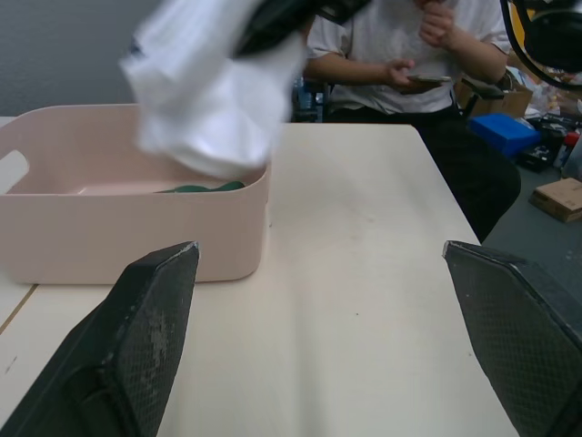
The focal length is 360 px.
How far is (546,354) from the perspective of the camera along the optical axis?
61 millimetres

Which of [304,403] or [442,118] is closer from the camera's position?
[304,403]

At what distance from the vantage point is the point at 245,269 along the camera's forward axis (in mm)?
313

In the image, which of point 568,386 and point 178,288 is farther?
point 178,288

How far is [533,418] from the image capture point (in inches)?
2.52

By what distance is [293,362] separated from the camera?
0.840ft

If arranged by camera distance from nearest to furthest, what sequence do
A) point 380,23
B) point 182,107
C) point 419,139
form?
point 182,107 → point 419,139 → point 380,23

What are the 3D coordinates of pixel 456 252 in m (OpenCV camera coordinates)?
(0.043, 0.009, 0.093)

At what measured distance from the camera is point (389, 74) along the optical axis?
2.971 ft

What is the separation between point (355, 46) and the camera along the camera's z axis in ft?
3.014

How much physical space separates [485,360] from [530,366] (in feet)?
0.053

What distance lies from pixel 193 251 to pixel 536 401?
0.081 m

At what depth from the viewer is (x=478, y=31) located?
2.928ft

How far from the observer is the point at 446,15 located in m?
0.848

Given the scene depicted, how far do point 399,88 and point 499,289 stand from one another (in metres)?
0.949

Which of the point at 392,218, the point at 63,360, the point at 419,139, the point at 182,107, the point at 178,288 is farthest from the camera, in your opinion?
the point at 419,139

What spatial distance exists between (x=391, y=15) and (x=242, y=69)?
813mm

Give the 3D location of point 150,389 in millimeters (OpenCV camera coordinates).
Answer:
(-26, 32, 65)

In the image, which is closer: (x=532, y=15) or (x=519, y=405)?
(x=519, y=405)

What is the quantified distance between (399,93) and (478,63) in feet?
0.671

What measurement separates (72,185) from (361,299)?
0.340 m

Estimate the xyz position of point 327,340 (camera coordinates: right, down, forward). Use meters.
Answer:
(0.027, 0.093, 0.271)

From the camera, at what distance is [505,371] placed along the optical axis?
72 mm
